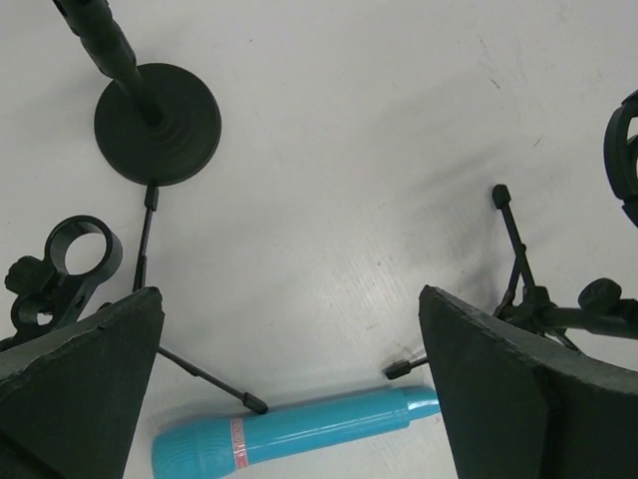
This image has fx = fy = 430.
Depth comparison of the spot at pixel (47, 44) and the spot at pixel (562, 370): the farther is the spot at pixel (47, 44).
Seen from the camera, of the round-base stand @ (158, 122) and the spot at pixel (406, 42) the further one is the spot at pixel (406, 42).
From where the picture was taken, the spot at pixel (183, 69) is about 37 centimeters away.
The distance from the camera to the spot at pixel (251, 344) is 36 centimeters.
The z-distance from the camera to the spot at pixel (408, 142) is 40 centimeters.
The distance between the lens and the spot at pixel (509, 301) is 38 centimeters.
The distance separating the spot at pixel (47, 44) and the round-base stand @ (158, 122) is roughly 14 centimeters.
